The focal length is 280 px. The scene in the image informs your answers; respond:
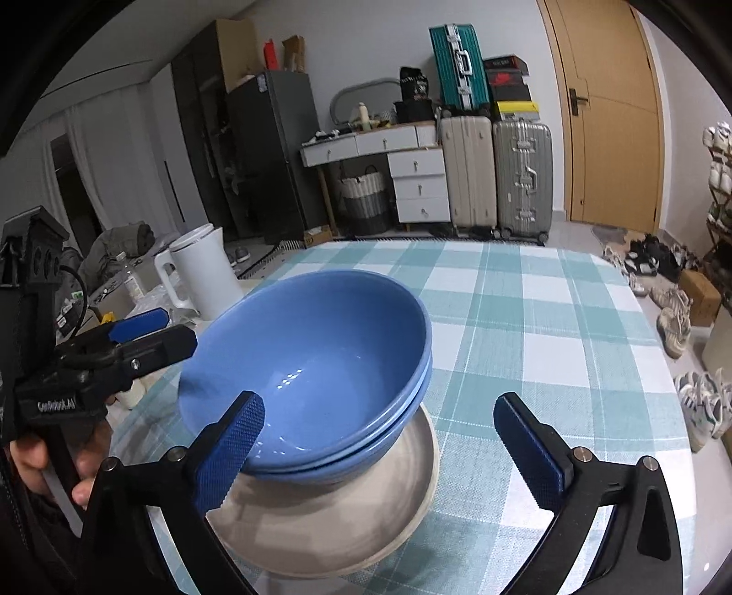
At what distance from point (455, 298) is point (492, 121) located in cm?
170.8

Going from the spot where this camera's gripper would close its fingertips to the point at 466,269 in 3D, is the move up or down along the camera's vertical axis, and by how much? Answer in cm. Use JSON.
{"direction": "up", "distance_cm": 12.1}

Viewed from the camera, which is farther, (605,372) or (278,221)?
(278,221)

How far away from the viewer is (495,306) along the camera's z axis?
391 mm

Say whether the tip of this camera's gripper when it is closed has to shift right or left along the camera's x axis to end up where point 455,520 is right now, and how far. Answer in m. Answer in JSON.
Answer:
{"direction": "right", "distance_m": 0.062}

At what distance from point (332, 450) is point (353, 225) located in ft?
7.254

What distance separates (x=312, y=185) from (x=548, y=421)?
2433 millimetres

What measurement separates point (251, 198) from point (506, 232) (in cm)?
223.9

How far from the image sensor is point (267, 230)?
247.6 centimetres

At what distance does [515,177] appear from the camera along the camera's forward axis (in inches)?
58.15

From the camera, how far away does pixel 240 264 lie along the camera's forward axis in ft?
7.343

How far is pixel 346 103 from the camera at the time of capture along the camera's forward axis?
1.910 meters

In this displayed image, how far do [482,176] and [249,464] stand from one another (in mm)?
1918

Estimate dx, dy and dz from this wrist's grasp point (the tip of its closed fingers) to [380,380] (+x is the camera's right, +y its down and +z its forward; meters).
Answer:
(0.001, 0.015, 0.093)

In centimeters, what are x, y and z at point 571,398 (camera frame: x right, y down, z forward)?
(20.8, 8.9, 23.9)

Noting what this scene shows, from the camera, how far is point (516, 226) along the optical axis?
1669 mm

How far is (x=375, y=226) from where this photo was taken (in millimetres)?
2129

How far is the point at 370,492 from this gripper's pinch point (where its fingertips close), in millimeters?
126

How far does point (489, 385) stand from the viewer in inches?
11.09

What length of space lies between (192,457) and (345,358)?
0.623ft

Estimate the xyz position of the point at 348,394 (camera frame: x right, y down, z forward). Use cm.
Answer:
(-2.5, 6.6, 22.8)

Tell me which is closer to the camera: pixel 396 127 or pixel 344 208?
pixel 396 127

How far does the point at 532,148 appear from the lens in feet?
4.327

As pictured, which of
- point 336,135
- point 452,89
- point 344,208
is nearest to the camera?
point 452,89

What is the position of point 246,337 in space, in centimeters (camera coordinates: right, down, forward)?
(-11.8, 2.0, 23.4)

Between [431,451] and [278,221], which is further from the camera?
[278,221]

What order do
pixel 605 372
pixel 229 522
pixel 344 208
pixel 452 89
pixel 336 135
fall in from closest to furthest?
1. pixel 229 522
2. pixel 605 372
3. pixel 452 89
4. pixel 336 135
5. pixel 344 208
